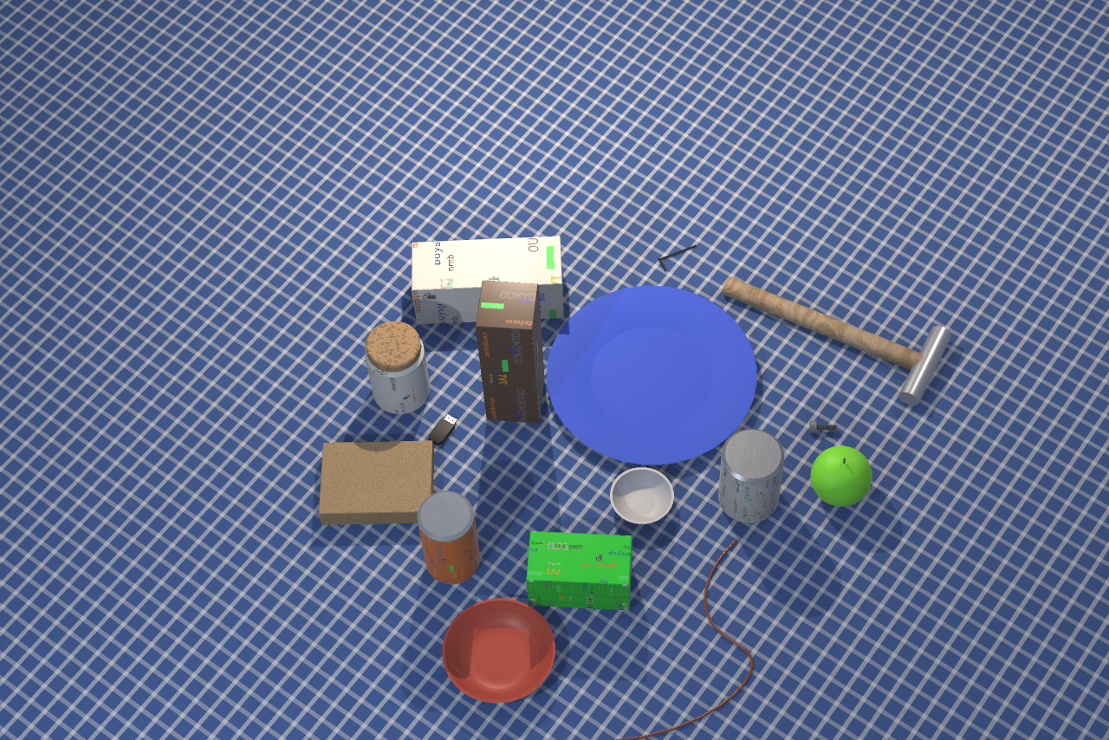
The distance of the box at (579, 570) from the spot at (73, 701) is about 0.6 metres.
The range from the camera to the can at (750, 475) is 2.4 metres.
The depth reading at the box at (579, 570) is 2.3 metres.
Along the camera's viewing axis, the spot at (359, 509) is 2.4 metres out.
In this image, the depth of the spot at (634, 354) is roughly 2.6 metres.
